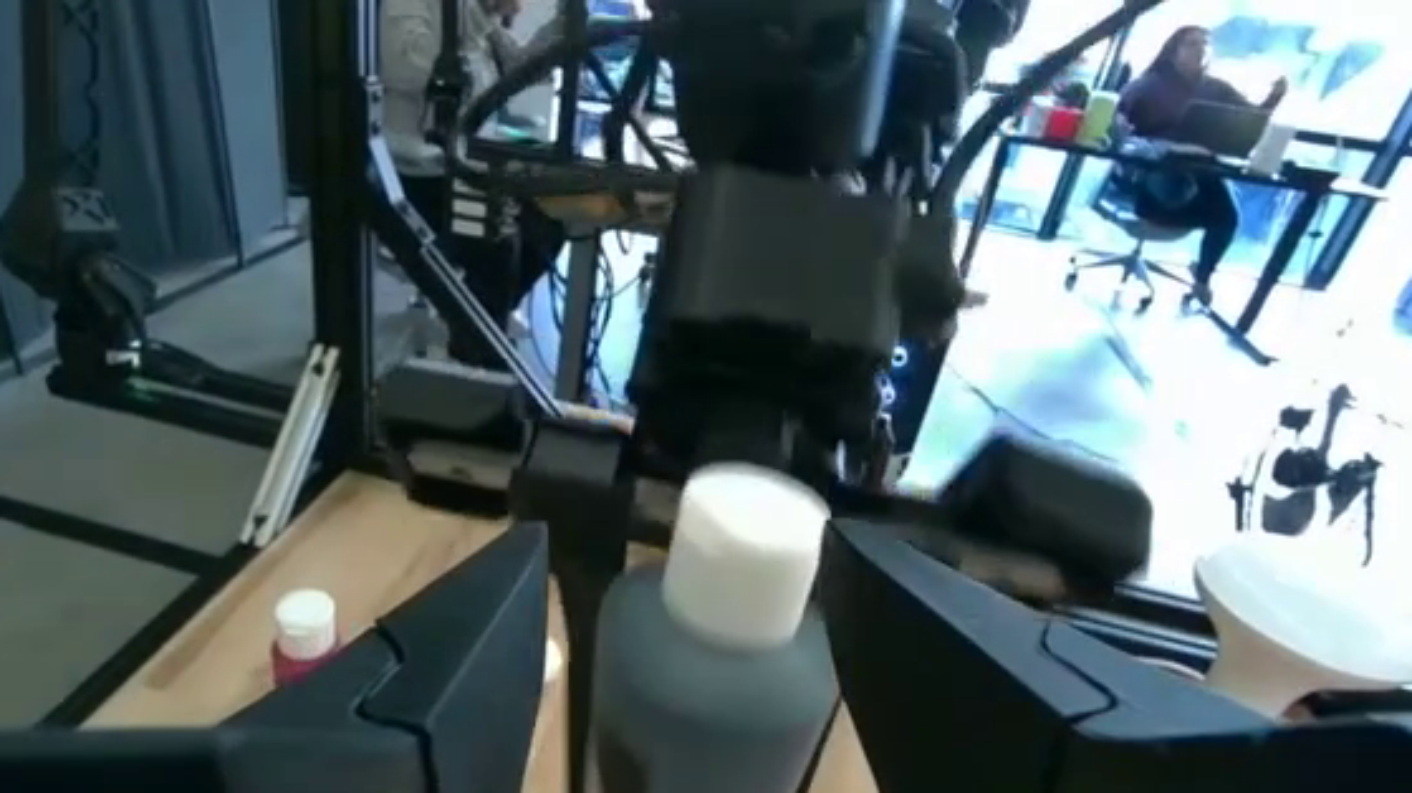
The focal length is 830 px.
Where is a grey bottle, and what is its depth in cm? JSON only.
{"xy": [743, 642], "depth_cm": 9.8}
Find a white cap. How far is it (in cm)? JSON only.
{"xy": [748, 526], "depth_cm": 9.6}
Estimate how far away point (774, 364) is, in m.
0.185
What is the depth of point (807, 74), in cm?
19.0
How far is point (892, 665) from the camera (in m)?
0.088
